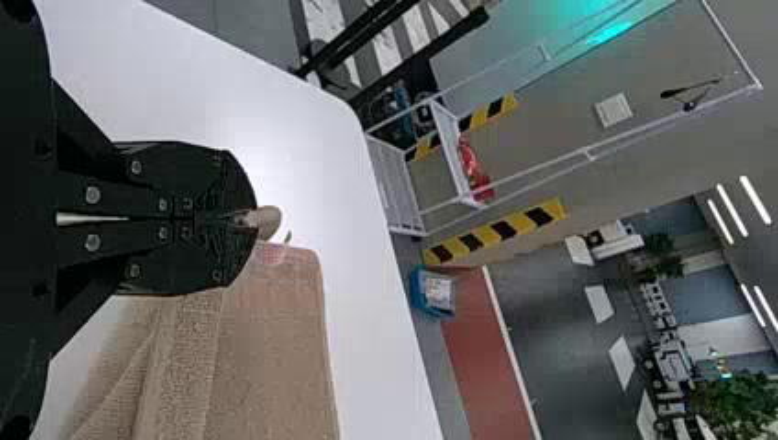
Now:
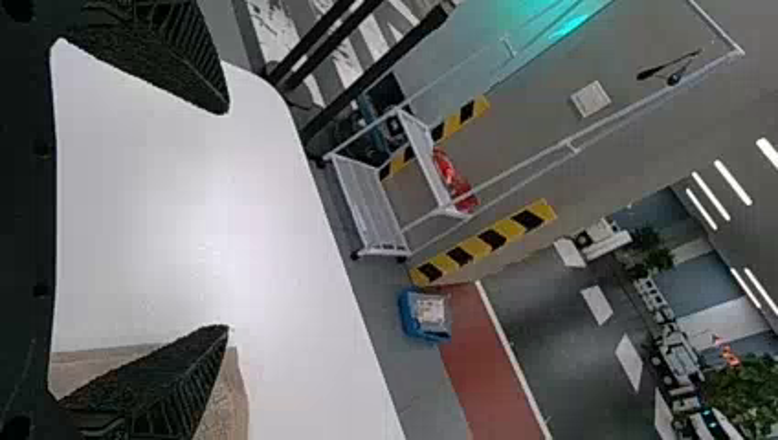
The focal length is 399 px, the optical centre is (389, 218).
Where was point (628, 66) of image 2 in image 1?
[653, 83]
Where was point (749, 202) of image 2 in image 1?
[769, 221]
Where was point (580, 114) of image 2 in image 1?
[602, 123]
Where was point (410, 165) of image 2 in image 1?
[434, 152]
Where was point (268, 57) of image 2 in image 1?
[313, 34]
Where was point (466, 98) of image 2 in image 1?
[497, 94]
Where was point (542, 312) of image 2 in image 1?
[542, 304]
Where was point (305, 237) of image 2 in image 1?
[370, 225]
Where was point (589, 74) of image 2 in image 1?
[616, 86]
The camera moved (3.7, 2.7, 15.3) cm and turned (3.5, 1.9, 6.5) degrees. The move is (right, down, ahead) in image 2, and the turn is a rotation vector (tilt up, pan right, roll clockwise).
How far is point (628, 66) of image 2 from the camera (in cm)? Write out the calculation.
In image 1: (653, 83)
Lens distortion: small
With the camera's turn undone = (653, 83) rotated by (-3.5, -1.9, -6.5) degrees = (615, 85)
Shift in y = 85 - 66 = 19 px
Pixels from centre = 85 - 218 = -133 px
Depth = (focal length * move down - pixels from centre * move ahead) / shift = (399 * 2.7 - (-133) * 15.3) / 19 = (1077.3 - (-2034.9)) / 19 = 3112.2 / 19 = 163.8 cm
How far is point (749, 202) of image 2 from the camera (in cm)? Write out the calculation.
In image 1: (769, 221)
Lens distortion: small
With the camera's turn undone = (769, 221) rotated by (-3.5, -1.9, -6.5) degrees = (744, 204)
Shift in x = 744 - 749 = -5 px, too small to triangulate
Depth by eye ≈ 637.5 cm
